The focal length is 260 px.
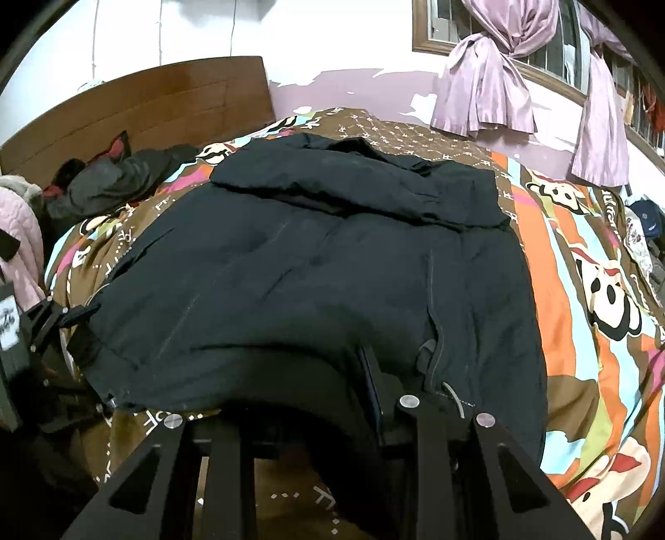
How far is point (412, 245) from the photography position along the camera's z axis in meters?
0.25

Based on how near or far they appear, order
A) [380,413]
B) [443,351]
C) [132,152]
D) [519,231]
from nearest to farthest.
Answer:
[380,413], [443,351], [519,231], [132,152]

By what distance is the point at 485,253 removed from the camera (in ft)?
0.79

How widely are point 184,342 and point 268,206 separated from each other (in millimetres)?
198

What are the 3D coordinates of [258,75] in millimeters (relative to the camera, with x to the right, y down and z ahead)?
(-400, -1212, 1034)

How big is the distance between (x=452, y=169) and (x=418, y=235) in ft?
0.81

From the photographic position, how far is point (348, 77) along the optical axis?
0.99 meters

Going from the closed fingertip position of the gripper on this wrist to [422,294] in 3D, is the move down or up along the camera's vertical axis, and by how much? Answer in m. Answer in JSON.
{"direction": "up", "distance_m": 0.031}

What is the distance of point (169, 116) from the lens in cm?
73.1

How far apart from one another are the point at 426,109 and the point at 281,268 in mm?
1213

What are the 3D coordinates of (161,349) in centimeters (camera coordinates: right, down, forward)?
(-13.8, 5.1, 17.4)

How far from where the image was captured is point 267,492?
0.400ft

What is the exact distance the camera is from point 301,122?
3.156ft

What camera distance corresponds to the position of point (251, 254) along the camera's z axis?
0.24 m

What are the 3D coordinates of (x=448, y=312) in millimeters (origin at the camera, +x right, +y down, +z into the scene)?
(97, 20, 191)

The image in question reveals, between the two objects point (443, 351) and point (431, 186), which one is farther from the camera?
point (431, 186)

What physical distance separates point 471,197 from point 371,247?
0.19 m

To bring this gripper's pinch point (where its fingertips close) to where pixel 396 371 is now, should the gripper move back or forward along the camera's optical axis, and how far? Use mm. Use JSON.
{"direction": "forward", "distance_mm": 35}

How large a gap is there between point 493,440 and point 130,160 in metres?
0.88

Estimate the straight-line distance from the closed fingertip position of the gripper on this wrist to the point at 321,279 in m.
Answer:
0.10

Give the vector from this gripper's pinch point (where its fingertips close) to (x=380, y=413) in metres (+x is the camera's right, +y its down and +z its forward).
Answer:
(0.017, 0.006, -0.050)

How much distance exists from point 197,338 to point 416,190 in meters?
0.28

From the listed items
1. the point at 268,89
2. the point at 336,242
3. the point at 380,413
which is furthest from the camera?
the point at 268,89

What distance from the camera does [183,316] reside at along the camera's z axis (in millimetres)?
191

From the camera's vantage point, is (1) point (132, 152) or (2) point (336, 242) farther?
(1) point (132, 152)

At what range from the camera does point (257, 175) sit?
0.33 metres

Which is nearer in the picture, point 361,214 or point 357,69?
point 361,214
